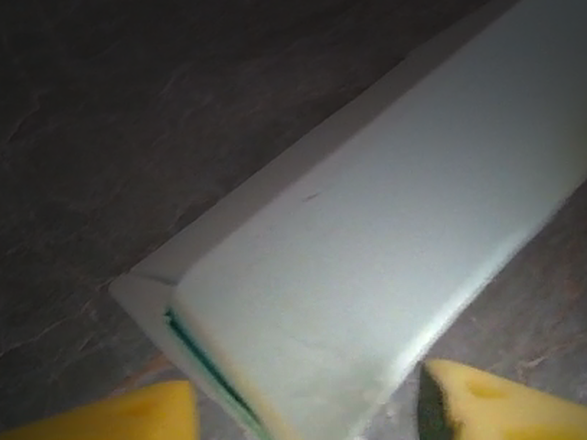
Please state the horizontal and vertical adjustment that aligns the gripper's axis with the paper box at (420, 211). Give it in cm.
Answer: right: 2.2 centimeters, up: 1.9 centimeters
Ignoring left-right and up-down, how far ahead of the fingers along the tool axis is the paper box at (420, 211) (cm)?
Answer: approx. 2.9 centimeters
